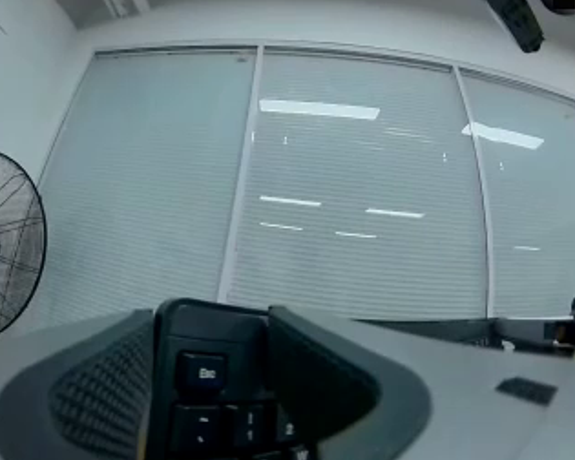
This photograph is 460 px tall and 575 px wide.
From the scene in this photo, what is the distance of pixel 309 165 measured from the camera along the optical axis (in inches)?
42.11

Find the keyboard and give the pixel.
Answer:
(218,446)

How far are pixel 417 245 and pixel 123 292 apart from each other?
1.112 m

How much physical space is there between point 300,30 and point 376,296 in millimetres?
1248

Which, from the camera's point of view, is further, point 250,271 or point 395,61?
point 395,61

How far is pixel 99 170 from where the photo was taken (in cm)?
92.9

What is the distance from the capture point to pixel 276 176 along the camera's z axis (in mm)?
1041

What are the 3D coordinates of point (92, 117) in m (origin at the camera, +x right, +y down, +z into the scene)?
(-0.859, -0.492, 0.951)

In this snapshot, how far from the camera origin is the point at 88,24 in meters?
1.007

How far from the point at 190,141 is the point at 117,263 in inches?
22.17

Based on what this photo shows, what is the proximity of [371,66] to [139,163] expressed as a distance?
1157mm

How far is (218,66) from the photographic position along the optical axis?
1080 mm

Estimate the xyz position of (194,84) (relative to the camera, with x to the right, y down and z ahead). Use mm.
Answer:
(-389, -640, 1050)

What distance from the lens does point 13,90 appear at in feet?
2.360

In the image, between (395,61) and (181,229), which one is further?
(395,61)

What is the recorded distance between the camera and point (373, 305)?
40.27 inches

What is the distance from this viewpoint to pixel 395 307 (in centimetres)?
103.4
